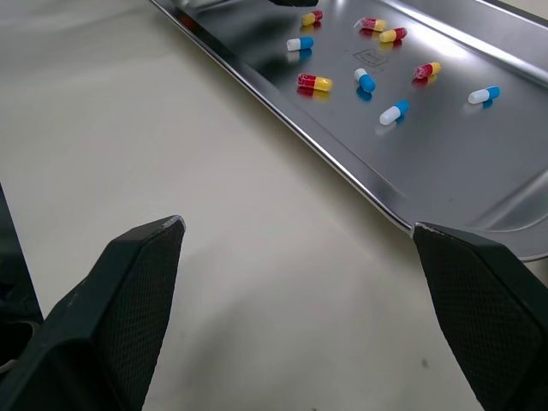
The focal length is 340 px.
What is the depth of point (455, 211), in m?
0.147
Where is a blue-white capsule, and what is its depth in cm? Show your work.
Location: (301, 43)
Edges: (287, 46), (313, 41)
Size in the image = sqrt((313 - 287)^2 + (46 - 41)^2) = 26 px
Actual size ≈ 1.9 cm
Distance from the camera = focal length * actual size / size in the image = 340 * 1.9 / 26 = 24.8 cm
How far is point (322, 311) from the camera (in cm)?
12.1
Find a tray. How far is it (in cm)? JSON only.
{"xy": [485, 188], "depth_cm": 15.6}
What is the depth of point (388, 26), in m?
0.260
